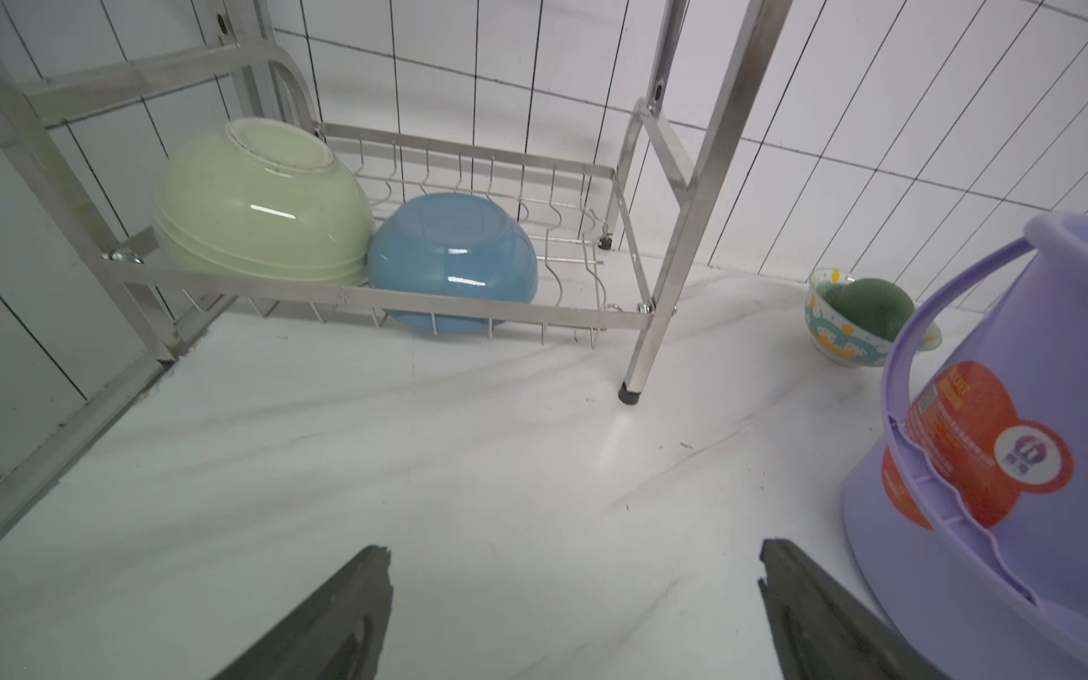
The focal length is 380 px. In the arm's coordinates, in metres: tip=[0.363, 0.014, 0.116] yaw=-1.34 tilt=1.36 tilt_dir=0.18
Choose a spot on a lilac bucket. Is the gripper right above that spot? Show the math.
Lilac bucket: pixel (965, 508)
Spot straight below the gripper: (505, 666)
Error right in the picture ≈ 0.168 m
Error up in the picture ≈ 0.033 m
Picture right, in the arm's axes = (cos(yaw), sin(yaw)) = (cos(-1.34), sin(-1.34)) = (0.229, -0.973)
Picture up, in the arm's axes = (-sin(yaw), cos(yaw)) = (0.973, 0.229)
Move = error right × picture right + error up × picture up = 0.168 × (0.229, -0.973) + 0.033 × (0.973, 0.229) = (0.071, -0.156) m
New position = tip + move = (0.363, 0.014) + (0.071, -0.156) = (0.434, -0.142) m
Distance to move = √(0.071² + (-0.156)²) = 0.171 m
Lined up (within 0.02 m)? 0.171 ≥ 0.02, so no
